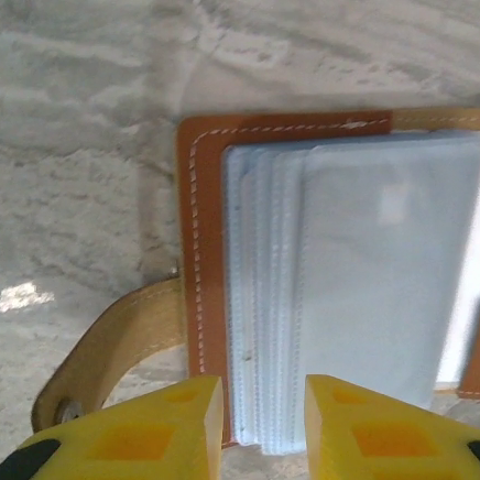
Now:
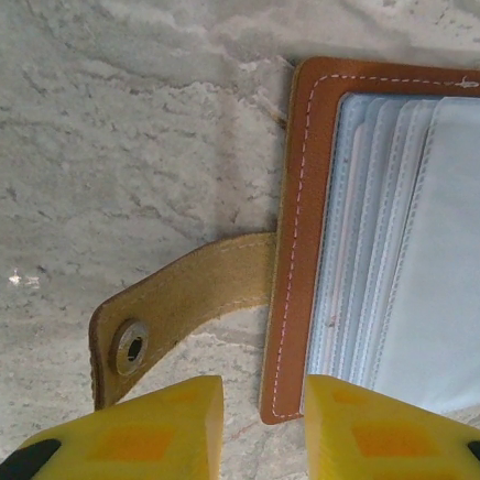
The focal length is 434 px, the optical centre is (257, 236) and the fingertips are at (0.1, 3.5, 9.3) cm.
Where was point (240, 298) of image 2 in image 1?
[157, 342]
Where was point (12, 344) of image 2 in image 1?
out of view
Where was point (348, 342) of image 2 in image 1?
[264, 374]
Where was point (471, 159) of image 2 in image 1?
[355, 198]
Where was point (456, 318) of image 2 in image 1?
[369, 342]
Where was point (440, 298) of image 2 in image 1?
[349, 326]
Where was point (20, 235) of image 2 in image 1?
out of view
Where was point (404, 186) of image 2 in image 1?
[291, 229]
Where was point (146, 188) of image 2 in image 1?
[46, 249]
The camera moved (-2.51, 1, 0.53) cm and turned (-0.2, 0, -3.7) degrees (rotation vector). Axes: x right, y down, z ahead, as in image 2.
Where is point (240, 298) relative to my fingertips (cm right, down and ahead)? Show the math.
Same point in image 1: (157, 342)
Lens distortion: small
Corrected for the turn = (157, 342) rotated by (0.2, 0, 3.7) degrees = (151, 334)
Parallax in x = 151 - 240 = -89 px
Pixels from centre = 151 - 257 = -106 px
Depth = (focal length * move right - pixels from centre * move ahead) / parallax = (434 * (-2.51) - (-106) * 0.53) / (-89) = (-1089.34 - (-56.18)) / (-89) = -1033.16 / (-89) = 11.6 cm
Right of the camera = (x - centre x) * depth / focal length = (240 - 257) * 11.6 / 434 = -0.5 cm
Down from the camera = (y - centre y) * depth / focal length = (298 - 236) * 11.6 / 434 = 1.7 cm
Offset = (right, down, depth) - fingertips = (-0.5, 1.7, 11.6) - (0.1, 3.5, 9.3) = (-0.6, -1.8, 2.3) cm
Is that point where the fingertips would close? no
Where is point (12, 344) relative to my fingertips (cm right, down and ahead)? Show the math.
Same point in image 1: out of view, so can't triangulate
Depth by eye: about 10.0 cm
Right of the camera = (x - centre x) * depth / focal length = (12 - 257) * 10.0 / 434 = -5.6 cm
Down from the camera = (y - centre y) * depth / focal length = (344 - 236) * 10.0 / 434 = 2.5 cm
Offset = (right, down, depth) - fingertips = (-5.6, 2.5, 10.0) - (0.1, 3.5, 9.3) = (-5.7, -1.0, 0.7) cm
Is that point where the fingertips would close? no
